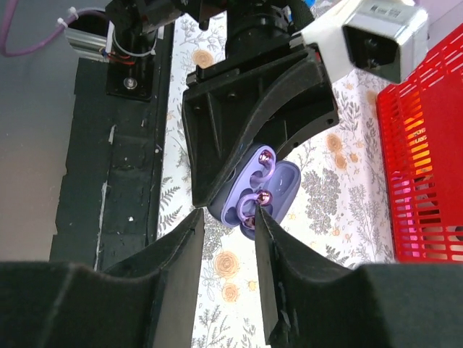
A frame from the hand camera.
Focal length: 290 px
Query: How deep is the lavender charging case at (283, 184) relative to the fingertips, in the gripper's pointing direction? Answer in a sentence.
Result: The along-axis distance from the fingertips to the lavender charging case at (283, 184) works out to 46 millimeters.
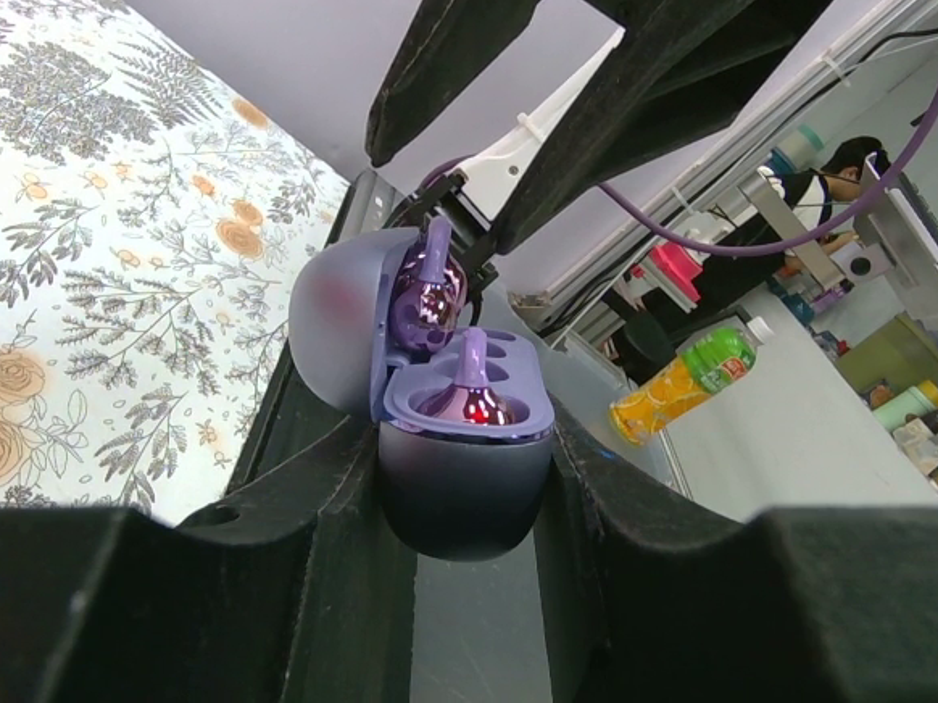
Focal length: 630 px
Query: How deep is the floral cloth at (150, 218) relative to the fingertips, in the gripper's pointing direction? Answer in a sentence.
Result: The along-axis distance from the fingertips to the floral cloth at (150, 218) works out to 248 millimeters.
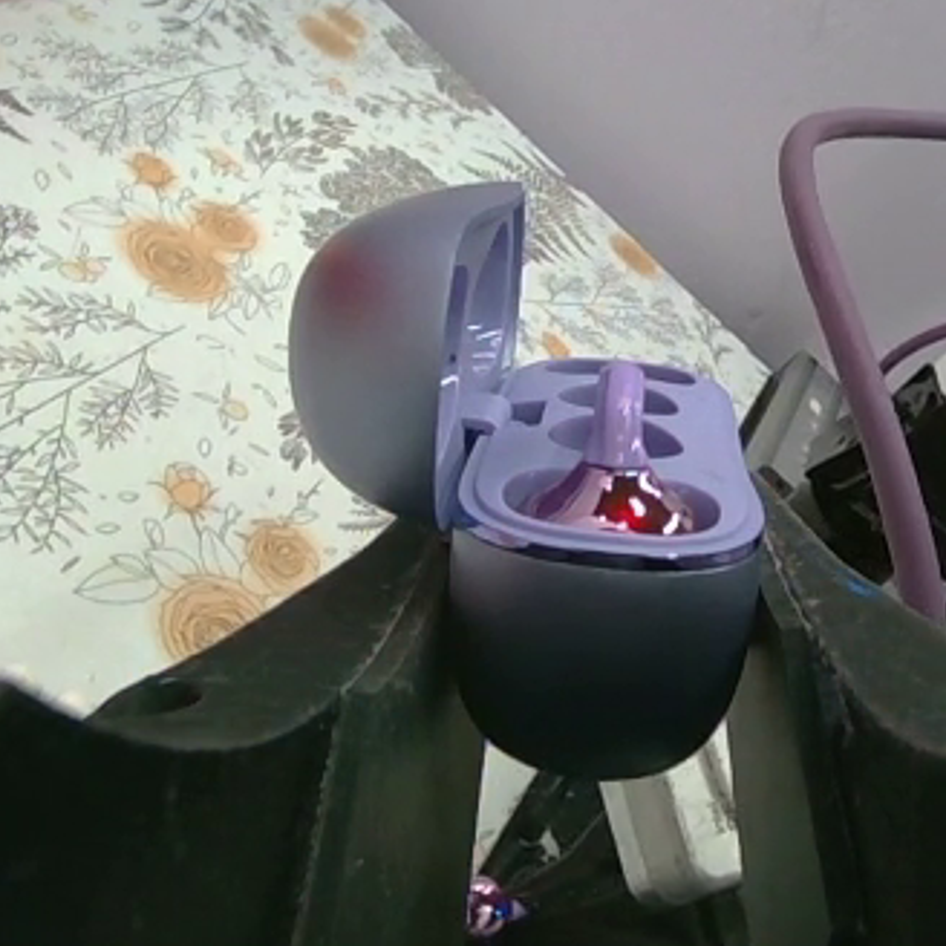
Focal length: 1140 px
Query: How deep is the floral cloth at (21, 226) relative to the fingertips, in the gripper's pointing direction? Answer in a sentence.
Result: The along-axis distance from the fingertips to the floral cloth at (21, 226) works out to 214 millimeters.
